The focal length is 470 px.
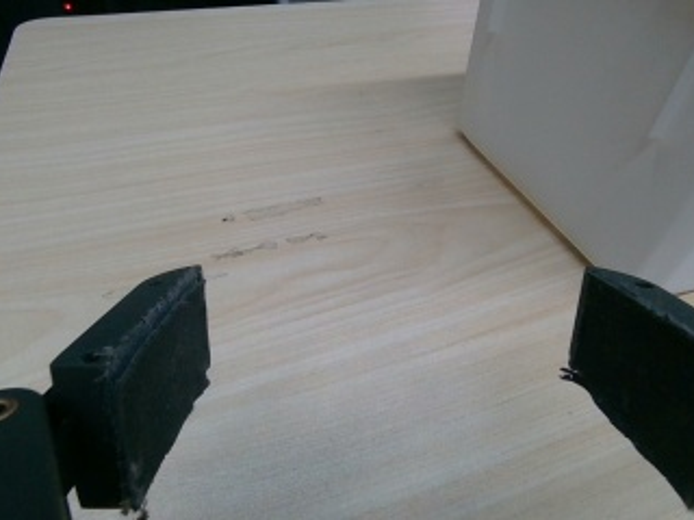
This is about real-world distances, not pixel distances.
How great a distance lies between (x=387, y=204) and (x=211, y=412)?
0.451 feet

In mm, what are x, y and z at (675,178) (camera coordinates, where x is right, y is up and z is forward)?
(125, 31, 177)

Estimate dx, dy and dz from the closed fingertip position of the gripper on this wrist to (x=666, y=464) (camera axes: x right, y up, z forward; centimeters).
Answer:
(4.3, -2.7, -3.6)

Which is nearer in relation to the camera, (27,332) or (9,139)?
(27,332)

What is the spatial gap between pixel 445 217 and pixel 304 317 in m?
0.10

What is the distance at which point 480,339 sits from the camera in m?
0.19

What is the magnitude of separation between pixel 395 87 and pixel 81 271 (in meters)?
0.24

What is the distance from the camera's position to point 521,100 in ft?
0.79

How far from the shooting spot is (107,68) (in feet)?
1.14

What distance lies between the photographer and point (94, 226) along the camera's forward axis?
0.23 metres

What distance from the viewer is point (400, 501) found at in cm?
14.9

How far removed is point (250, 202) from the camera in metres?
0.25

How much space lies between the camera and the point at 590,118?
8.03 inches

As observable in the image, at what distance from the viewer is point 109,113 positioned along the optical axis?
0.993 ft

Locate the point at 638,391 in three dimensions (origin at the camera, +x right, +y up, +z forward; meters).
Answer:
(0.052, -0.023, 0.083)

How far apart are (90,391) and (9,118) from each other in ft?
1.01

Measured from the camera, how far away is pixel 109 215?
23.6 centimetres

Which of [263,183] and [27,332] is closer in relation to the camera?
[27,332]

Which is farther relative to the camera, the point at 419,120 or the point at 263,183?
the point at 419,120

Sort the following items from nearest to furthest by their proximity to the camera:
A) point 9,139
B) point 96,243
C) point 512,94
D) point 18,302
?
1. point 18,302
2. point 96,243
3. point 512,94
4. point 9,139

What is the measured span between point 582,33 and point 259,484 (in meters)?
0.22

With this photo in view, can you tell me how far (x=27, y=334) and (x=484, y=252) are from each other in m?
0.20

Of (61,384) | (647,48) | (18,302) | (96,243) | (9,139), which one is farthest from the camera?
(9,139)

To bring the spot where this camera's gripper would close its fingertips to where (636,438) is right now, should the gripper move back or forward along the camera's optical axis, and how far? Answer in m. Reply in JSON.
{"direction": "back", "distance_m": 0.029}

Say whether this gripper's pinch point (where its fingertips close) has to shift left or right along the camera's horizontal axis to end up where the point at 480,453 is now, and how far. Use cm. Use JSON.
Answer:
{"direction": "right", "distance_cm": 3.6}

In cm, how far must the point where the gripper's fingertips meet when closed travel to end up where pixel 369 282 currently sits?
9.9

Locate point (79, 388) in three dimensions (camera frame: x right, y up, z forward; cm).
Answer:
(-3.7, -1.8, 6.5)
